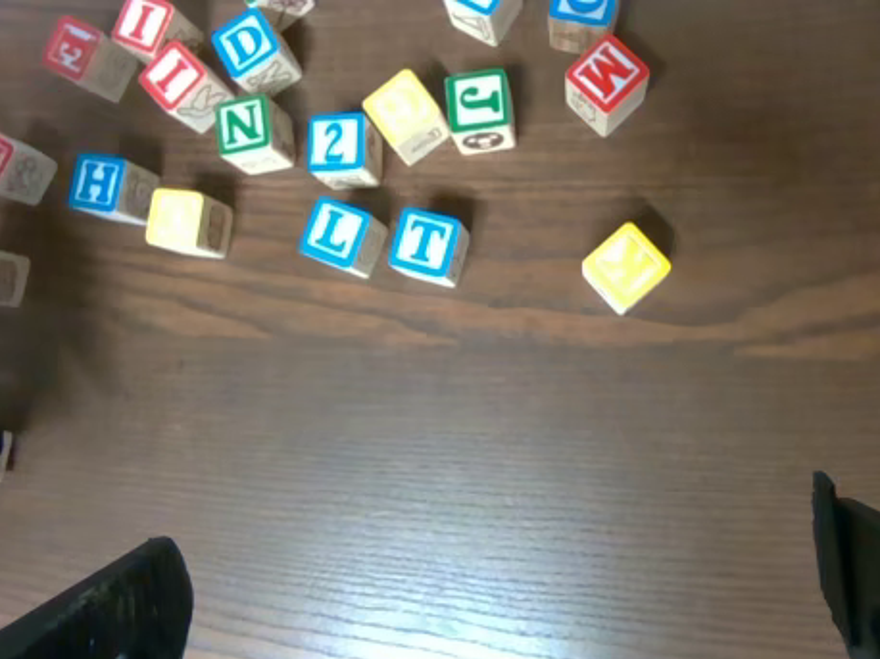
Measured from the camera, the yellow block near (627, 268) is 29cm away.
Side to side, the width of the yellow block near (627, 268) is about 3cm.
